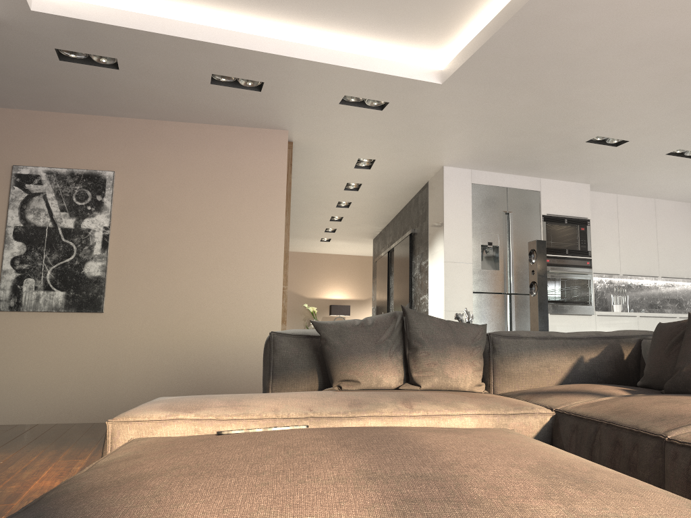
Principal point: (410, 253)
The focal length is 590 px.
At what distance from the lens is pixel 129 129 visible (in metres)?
5.01

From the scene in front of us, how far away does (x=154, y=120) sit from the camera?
5065 mm

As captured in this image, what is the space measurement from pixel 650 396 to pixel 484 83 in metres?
2.84

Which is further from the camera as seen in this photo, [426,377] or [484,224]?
[484,224]

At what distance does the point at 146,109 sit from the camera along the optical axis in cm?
484

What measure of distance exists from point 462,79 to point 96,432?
141 inches

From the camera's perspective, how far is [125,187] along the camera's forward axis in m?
4.94

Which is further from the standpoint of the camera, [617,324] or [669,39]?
[617,324]

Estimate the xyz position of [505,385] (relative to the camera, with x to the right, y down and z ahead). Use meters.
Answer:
(0.47, 0.65, 2.93)

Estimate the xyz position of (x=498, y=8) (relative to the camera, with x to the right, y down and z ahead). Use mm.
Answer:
(546, -1521, 3689)

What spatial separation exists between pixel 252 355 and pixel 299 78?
7.49ft

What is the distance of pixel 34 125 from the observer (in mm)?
4852

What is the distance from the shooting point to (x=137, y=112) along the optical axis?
4.91m

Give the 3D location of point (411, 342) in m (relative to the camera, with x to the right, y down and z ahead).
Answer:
(0.00, 0.40, 2.65)

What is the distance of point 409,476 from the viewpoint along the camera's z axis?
0.89 m

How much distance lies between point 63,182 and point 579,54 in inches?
161

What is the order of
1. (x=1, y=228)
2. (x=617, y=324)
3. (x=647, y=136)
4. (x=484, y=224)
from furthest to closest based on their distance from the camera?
1. (x=617, y=324)
2. (x=484, y=224)
3. (x=647, y=136)
4. (x=1, y=228)

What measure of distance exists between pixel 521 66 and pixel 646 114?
4.78 ft

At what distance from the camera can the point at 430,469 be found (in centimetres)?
93

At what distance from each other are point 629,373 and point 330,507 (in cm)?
258

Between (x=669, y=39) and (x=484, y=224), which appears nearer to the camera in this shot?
(x=669, y=39)

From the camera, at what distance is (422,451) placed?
1.04 metres

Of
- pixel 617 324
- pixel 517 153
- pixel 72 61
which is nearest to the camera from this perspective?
pixel 72 61
